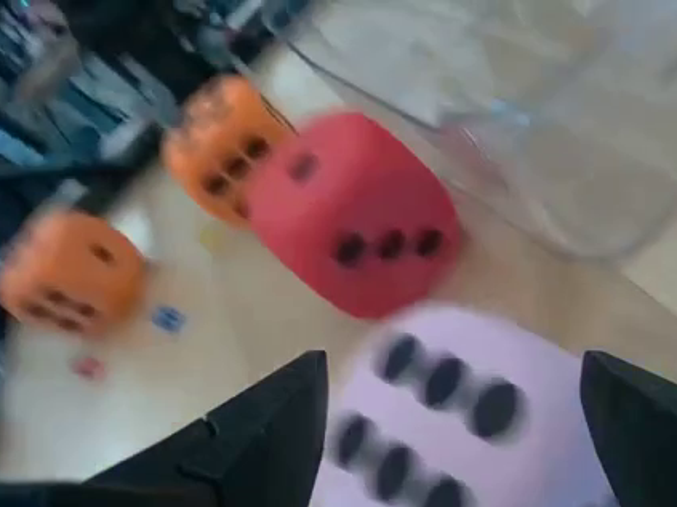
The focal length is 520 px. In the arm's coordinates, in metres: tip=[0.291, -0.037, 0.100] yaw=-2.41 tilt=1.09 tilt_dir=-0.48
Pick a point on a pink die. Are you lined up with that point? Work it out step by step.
Pink die: at (455, 432)
Going straight down, the gripper lands at: (527, 423)
Error right in the picture ≈ -0.019 m
Error up in the picture ≈ 0.001 m
Picture right, in the arm's axes = (cos(yaw), sin(yaw)) = (cos(-2.41), sin(-2.41)) = (-0.744, -0.668)
Picture up, in the arm's axes = (-sin(yaw), cos(yaw)) = (0.668, -0.744)
Move = error right · picture right + error up · picture up = -0.019 · (-0.744, -0.668) + 0.001 · (0.668, -0.744) = (0.015, 0.012) m
New position = tip + move = (0.291, -0.037) + (0.015, 0.012) = (0.306, -0.025) m
Length of the move = √(0.015² + 0.012²) = 0.019 m
Lined up (within 0.02 m)? 0.019 < 0.02, so yes
